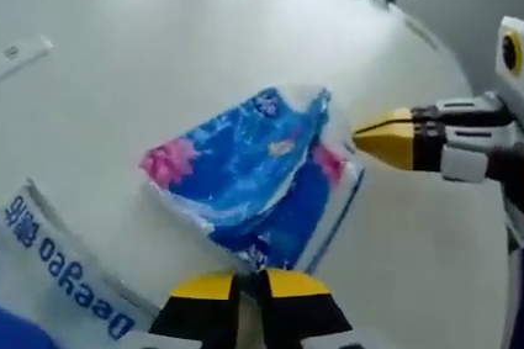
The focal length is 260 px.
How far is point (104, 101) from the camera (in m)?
0.171
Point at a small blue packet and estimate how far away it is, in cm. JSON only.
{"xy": [265, 176], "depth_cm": 13.3}
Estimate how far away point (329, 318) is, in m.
0.068
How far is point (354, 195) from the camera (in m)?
0.186
